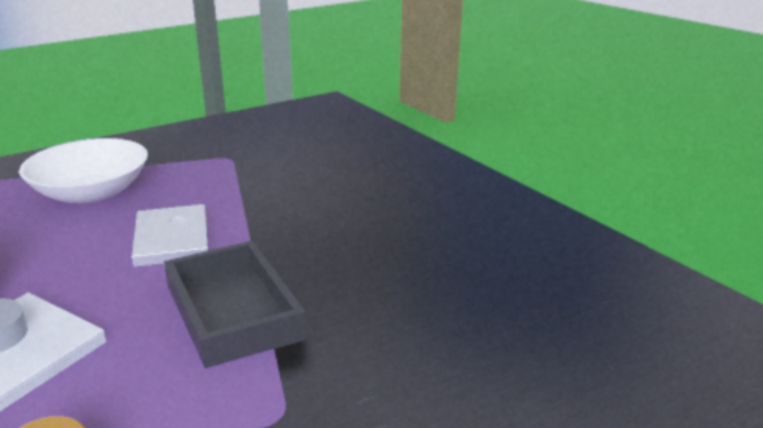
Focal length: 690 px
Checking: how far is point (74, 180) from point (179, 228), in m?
0.182

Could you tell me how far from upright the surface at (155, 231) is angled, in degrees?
90

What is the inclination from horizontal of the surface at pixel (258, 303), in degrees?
0

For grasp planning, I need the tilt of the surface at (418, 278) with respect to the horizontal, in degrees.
0

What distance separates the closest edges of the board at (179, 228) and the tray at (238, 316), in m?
0.028

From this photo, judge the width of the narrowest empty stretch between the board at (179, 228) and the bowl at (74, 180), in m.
0.040

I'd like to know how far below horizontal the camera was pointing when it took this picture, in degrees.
27

